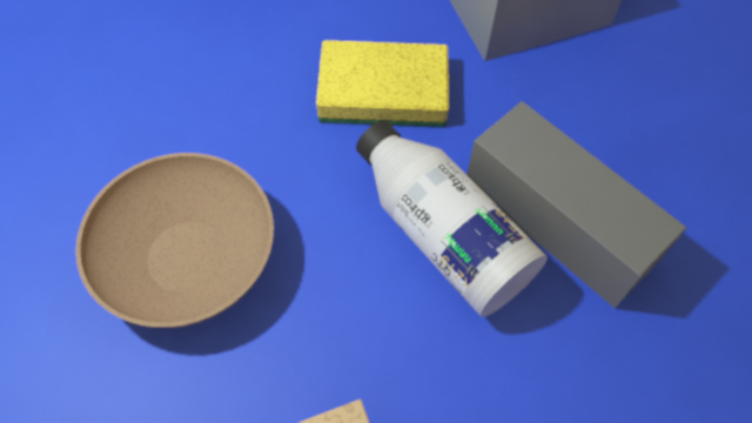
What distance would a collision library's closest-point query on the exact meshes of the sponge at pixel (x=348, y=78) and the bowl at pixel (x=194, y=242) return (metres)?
0.081m.
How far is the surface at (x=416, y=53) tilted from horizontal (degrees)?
0°.
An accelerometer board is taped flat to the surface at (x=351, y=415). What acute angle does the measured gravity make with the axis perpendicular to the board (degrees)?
0°.
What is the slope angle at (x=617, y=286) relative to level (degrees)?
90°.
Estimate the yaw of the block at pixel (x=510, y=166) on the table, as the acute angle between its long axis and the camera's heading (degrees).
44°.
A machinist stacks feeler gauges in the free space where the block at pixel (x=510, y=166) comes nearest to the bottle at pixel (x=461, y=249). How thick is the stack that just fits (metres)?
0.012m.
